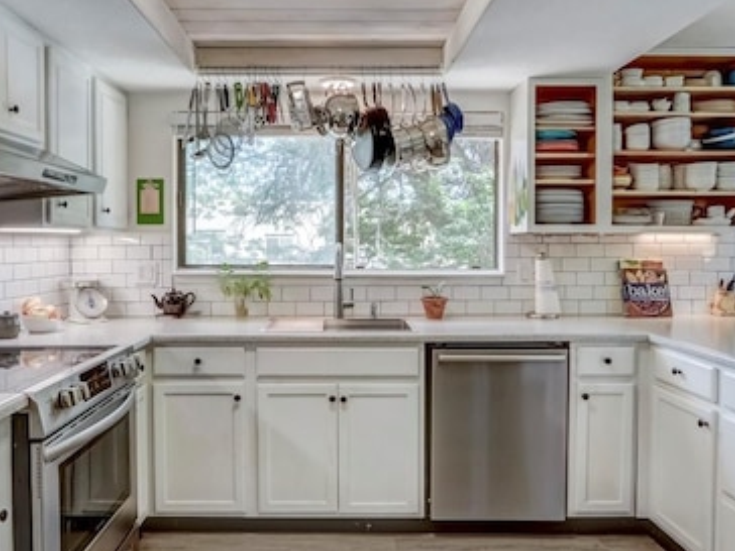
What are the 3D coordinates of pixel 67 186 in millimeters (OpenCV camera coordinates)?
(-1043, -310, 1996)

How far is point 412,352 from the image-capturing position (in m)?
2.69

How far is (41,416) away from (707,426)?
227cm

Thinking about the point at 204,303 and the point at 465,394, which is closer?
the point at 465,394

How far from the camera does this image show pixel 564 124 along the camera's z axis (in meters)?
3.04

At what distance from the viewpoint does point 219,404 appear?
8.70 feet

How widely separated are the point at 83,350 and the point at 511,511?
1.95m

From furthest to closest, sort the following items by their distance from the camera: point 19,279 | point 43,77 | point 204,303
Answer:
1. point 204,303
2. point 19,279
3. point 43,77

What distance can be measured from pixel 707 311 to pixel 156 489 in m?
2.95

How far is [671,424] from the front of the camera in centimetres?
255

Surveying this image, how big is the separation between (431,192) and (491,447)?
140cm

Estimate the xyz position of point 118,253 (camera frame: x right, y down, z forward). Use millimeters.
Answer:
(-1379, -126, 3201)

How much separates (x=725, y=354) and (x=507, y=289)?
1.25 m

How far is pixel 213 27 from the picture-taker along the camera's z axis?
2565mm

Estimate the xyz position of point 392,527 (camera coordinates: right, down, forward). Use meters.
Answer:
(0.11, 1.14, 2.75)

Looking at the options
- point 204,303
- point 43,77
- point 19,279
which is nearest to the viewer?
point 43,77

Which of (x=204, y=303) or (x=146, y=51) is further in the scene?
(x=204, y=303)

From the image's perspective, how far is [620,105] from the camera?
3.05m

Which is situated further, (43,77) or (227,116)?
(227,116)

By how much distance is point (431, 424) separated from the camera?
106 inches

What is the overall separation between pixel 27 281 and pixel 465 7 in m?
2.33

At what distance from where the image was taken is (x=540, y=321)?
3066 mm

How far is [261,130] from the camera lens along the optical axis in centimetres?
318
